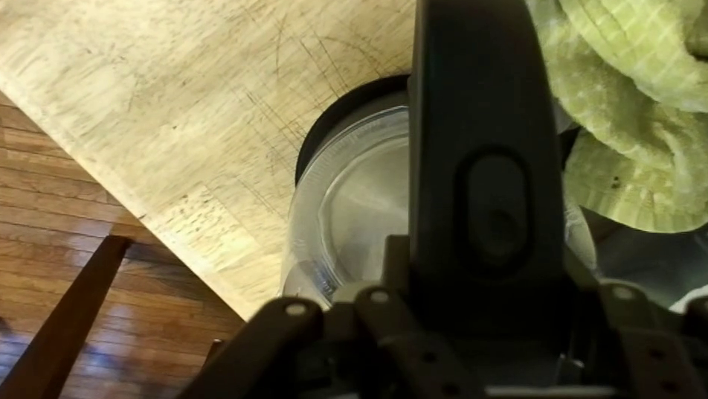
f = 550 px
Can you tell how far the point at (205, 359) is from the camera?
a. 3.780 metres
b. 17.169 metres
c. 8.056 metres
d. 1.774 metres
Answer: d. 1.774 metres
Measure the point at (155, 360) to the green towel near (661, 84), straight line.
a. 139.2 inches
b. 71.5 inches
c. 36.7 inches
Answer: b. 71.5 inches
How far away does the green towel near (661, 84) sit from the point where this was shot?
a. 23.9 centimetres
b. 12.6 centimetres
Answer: a. 23.9 centimetres
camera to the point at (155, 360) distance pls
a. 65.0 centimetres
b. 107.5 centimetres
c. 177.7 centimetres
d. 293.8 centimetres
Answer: c. 177.7 centimetres
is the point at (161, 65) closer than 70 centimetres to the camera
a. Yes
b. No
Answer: a. Yes
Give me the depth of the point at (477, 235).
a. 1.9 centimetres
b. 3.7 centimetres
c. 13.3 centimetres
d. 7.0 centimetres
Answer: c. 13.3 centimetres
